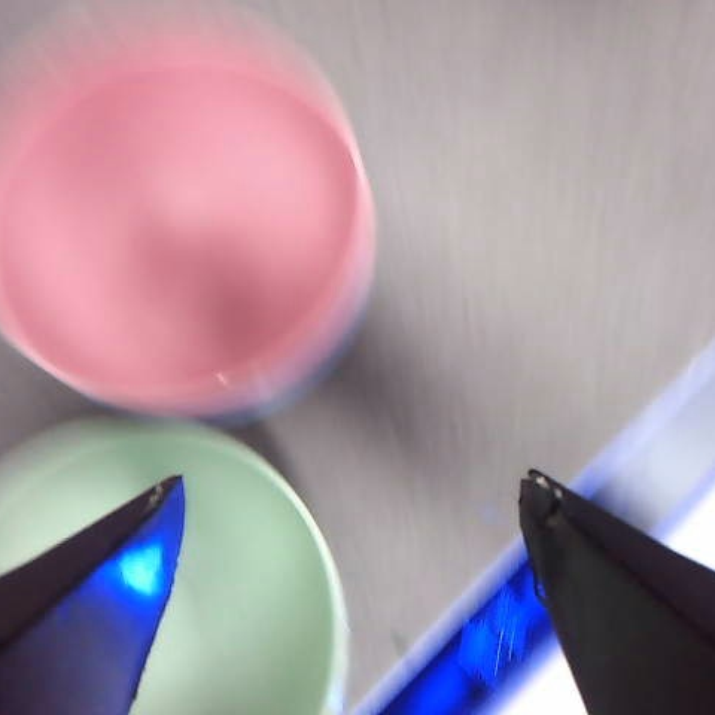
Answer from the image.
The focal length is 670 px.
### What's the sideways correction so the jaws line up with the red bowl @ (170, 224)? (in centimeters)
Roughly 8.8 cm to the left for the red bowl @ (170, 224).

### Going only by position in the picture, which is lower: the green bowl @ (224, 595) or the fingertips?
The green bowl @ (224, 595) is lower in the picture.

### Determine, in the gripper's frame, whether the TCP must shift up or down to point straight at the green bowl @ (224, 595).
For pointing at the green bowl @ (224, 595), the required vertical shift in the tool frame is down.

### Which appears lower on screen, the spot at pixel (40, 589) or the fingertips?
The spot at pixel (40, 589) is lower in the image.

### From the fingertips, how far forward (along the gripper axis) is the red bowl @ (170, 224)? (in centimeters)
21.1 cm along the approach axis.

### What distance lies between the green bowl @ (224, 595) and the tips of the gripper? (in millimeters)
The green bowl @ (224, 595) is 200 mm away.

